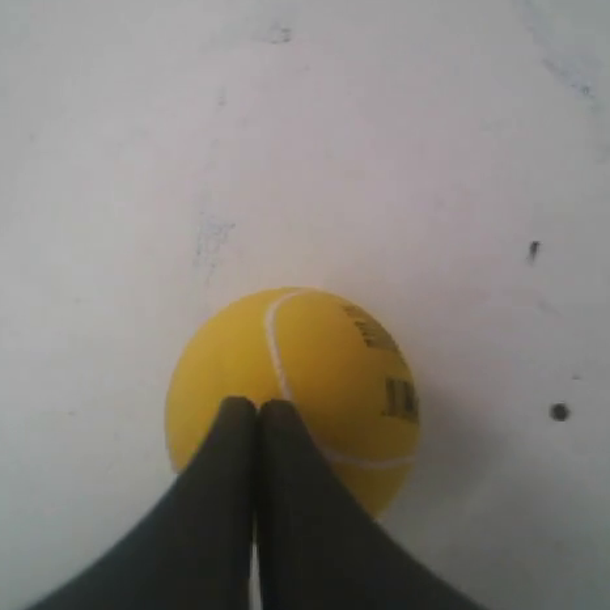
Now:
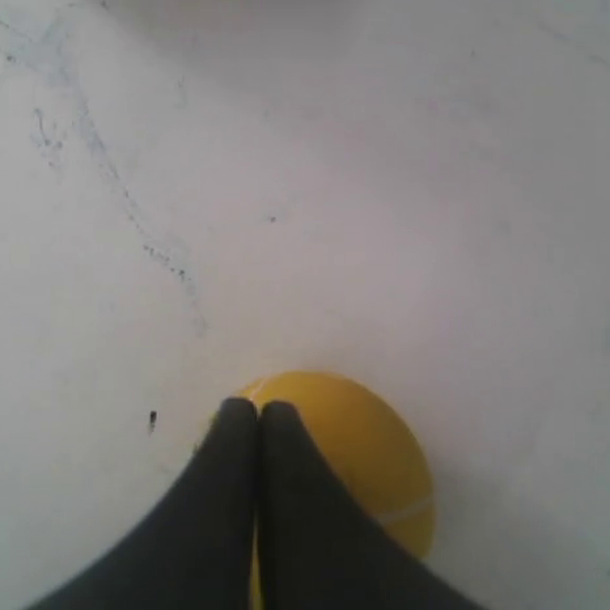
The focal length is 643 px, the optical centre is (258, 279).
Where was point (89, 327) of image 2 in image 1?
[469, 149]
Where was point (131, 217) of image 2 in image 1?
[529, 28]
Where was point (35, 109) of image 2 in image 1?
out of view
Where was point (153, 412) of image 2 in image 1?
[535, 243]
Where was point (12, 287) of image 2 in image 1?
[388, 104]
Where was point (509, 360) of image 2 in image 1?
out of view
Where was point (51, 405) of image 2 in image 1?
[421, 228]
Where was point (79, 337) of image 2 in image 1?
[457, 158]
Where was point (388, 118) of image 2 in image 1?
out of view
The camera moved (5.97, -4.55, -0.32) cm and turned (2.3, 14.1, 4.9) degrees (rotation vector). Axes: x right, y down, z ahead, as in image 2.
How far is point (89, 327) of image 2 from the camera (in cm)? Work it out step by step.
Same point in image 1: (469, 149)
Lens distortion: small
With the camera's turn undone = (469, 149) rotated by (-2.3, -14.1, -4.9) degrees = (293, 171)
Shift in x = 293 - 89 = 204 px
Pixels from centre = 293 - 258 = 35 px
Depth = (focal length * move right - pixels from centre * move ahead) / shift = (643 * 5.97 - 35 * (-0.32)) / 204 = (3838.71 - (-11.2)) / 204 = 3849.91 / 204 = 18.9 cm
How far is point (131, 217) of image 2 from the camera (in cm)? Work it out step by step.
Same point in image 1: (529, 28)
Lens distortion: small
With the camera's turn undone = (529, 28) rotated by (-2.3, -14.1, -4.9) degrees = (336, 58)
Shift in x = 336 - 131 = 205 px
Pixels from centre = 336 - 258 = 78 px
Depth = (focal length * move right - pixels from centre * move ahead) / shift = (643 * 5.97 - 78 * (-0.32)) / 205 = (3838.71 - (-24.96)) / 205 = 3863.67 / 205 = 18.8 cm
